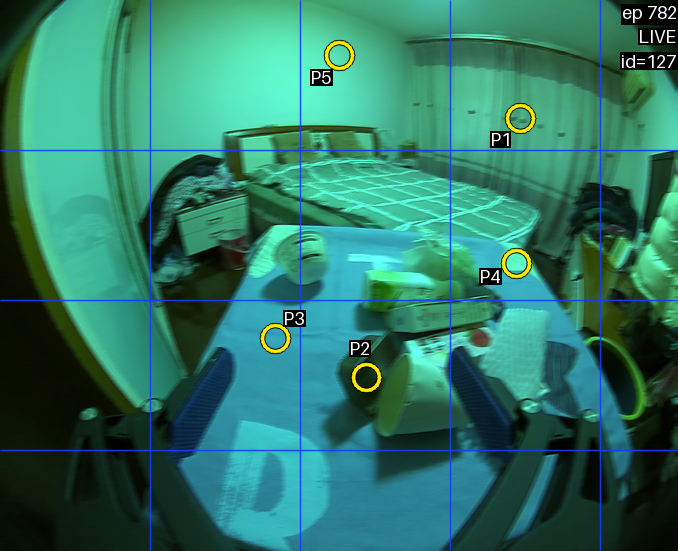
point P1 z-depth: 198.2 cm
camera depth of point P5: 214.1 cm
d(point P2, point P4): 49.2 cm
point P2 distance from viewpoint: 22.7 cm
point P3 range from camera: 32.6 cm
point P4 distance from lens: 49.8 cm
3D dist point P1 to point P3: 334.3 cm
